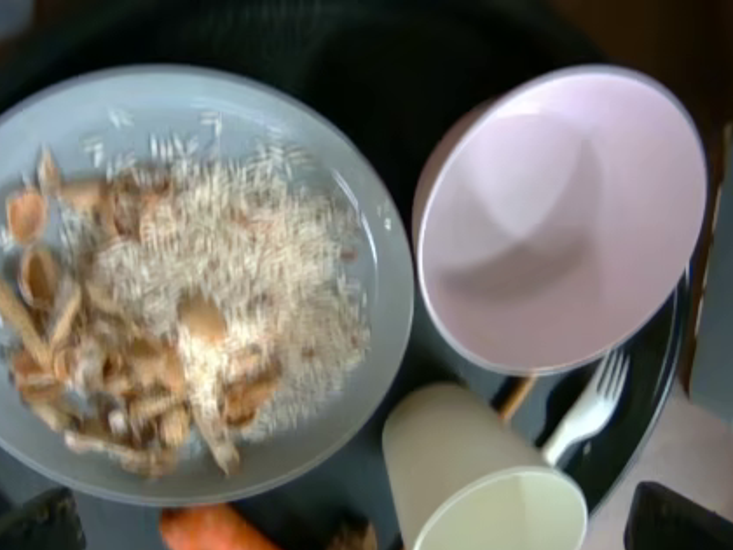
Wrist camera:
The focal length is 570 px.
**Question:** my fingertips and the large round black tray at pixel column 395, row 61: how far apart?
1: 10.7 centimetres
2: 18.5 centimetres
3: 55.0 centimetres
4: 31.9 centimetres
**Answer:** 2

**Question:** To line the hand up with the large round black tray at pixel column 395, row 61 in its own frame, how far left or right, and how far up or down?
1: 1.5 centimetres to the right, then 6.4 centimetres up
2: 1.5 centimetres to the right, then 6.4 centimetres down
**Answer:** 1

